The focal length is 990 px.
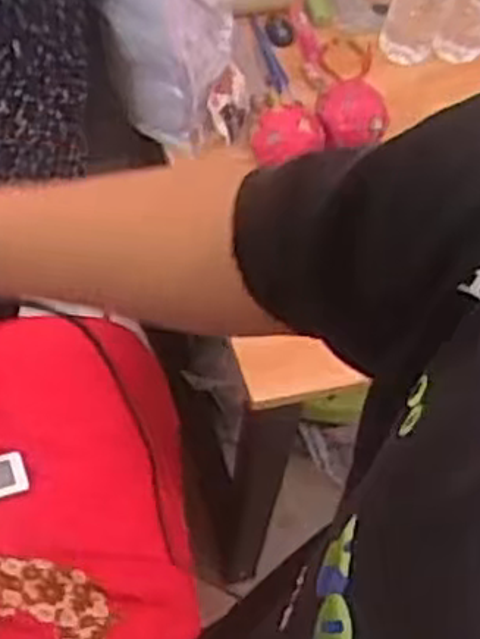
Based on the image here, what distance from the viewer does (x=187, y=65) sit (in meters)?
1.068

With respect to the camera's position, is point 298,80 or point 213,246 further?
point 298,80

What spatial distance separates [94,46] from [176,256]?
61.2 centimetres

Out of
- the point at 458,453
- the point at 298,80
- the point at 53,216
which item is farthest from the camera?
the point at 298,80

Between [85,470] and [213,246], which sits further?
[85,470]

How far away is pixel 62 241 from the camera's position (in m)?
0.524

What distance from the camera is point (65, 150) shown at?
107.2 cm

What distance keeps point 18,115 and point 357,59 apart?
1.688 feet

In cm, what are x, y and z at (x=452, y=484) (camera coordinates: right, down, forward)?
(6.0, 4.7, 28.2)

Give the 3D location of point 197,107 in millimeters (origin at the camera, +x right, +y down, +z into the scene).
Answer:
(-50, -235, 1135)

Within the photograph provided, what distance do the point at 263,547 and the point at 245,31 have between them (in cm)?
82.6

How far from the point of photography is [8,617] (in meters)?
1.010

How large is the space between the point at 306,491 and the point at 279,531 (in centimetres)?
8.4

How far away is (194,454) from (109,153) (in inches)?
19.86

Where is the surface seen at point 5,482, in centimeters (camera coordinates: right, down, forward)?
(-26.5, 18.3, 108.4)

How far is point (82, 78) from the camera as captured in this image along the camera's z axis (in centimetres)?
104.7

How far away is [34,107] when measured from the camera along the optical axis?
3.303ft

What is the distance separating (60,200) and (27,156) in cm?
55.3

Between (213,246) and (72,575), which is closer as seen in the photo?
(213,246)

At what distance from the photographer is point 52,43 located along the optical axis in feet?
3.206

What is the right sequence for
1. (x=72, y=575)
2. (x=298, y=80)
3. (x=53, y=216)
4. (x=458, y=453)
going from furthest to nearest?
(x=298, y=80)
(x=72, y=575)
(x=53, y=216)
(x=458, y=453)

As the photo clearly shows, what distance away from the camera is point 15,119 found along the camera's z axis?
3.303ft

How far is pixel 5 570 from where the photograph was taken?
1027mm
